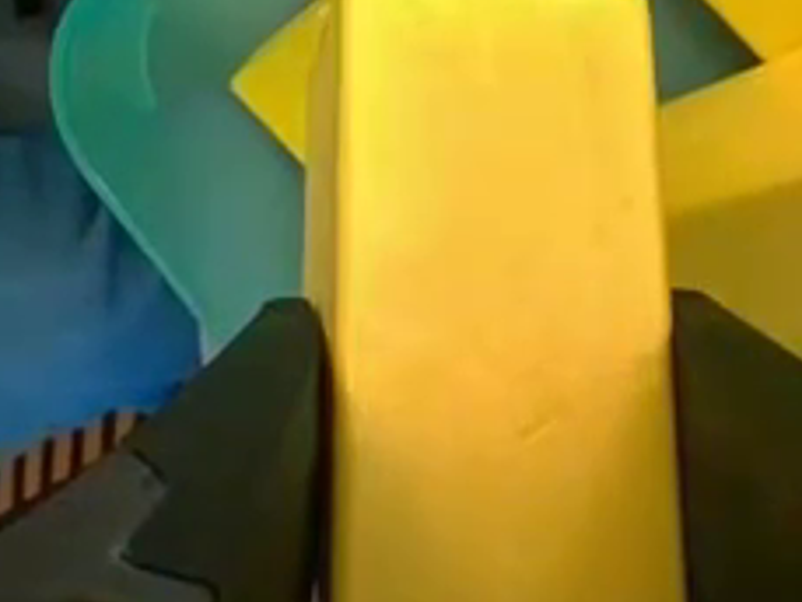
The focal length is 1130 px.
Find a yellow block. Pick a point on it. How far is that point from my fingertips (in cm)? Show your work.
Where the fingertips would meet: pixel (469, 354), depth ≈ 10.9 cm
Yellow block: pixel (485, 274), depth ≈ 9.5 cm
Forward = object depth - fingertip depth = 9.5 - 10.9 = -1.4 cm
Right of the fingertips ≈ 0.0 cm
Down from the fingertips ≈ -0.9 cm
Distance = √(forward² + right² + down²) = √((-1.4)² + 0.0² + (-0.9)²) = 1.7 cm
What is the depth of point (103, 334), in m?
0.705
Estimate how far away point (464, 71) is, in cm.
10.0
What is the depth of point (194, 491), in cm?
6.8
